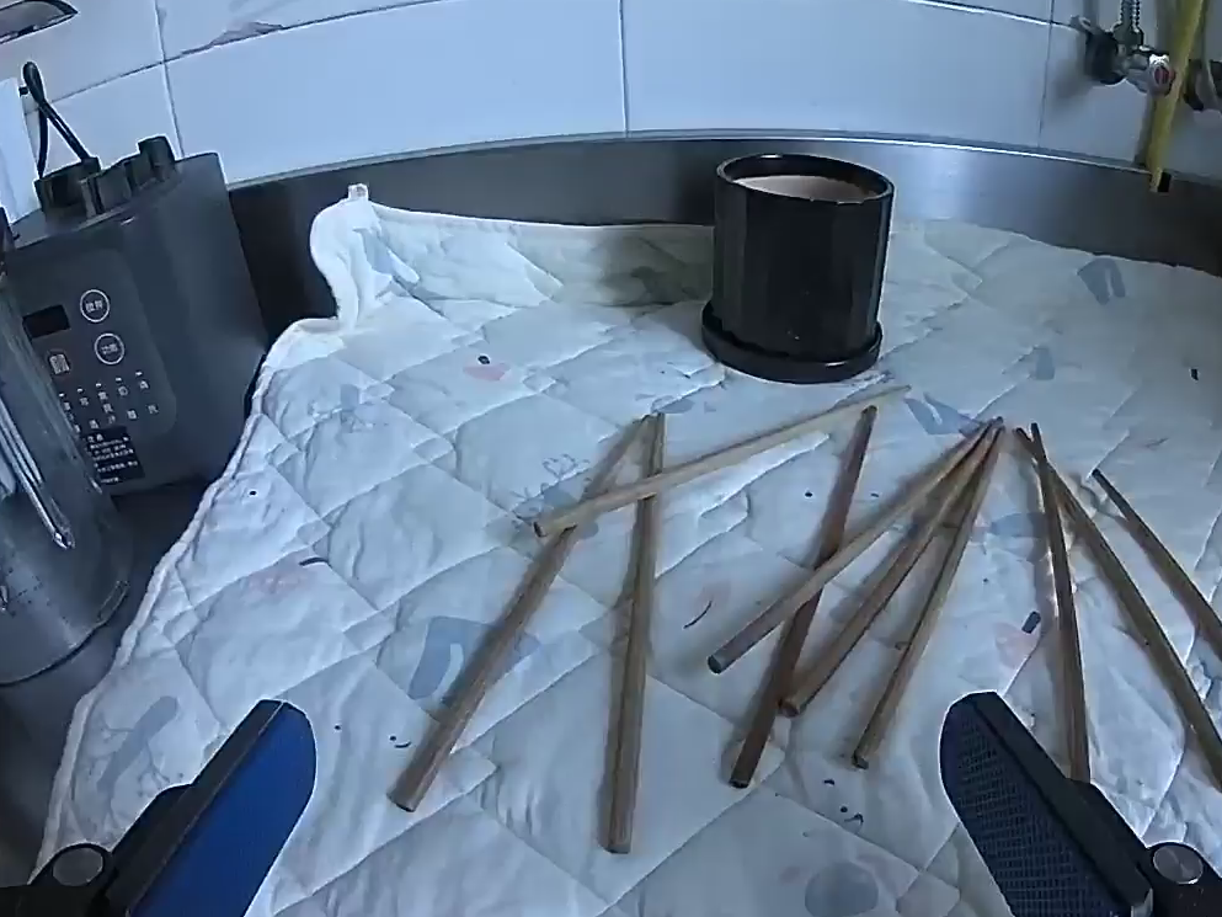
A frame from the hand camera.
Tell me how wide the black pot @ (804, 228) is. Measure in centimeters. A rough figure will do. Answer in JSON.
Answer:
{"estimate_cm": 10}
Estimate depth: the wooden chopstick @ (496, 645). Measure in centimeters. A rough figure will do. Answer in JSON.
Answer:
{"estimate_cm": 28}
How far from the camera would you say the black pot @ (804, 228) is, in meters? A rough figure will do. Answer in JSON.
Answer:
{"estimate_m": 0.38}
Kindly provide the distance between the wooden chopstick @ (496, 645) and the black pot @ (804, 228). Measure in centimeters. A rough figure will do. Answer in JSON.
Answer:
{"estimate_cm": 26}
